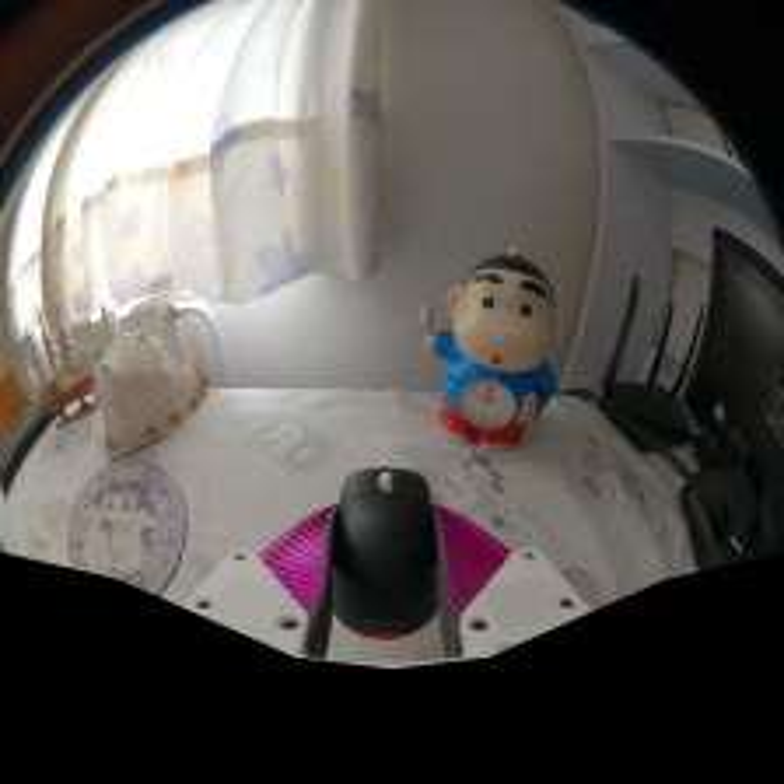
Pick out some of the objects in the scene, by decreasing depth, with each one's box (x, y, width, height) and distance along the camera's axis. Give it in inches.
- white fabric cover: [4, 388, 689, 274], 12.7 in
- cartoon boy figurine: [424, 248, 140, 200], 10.3 in

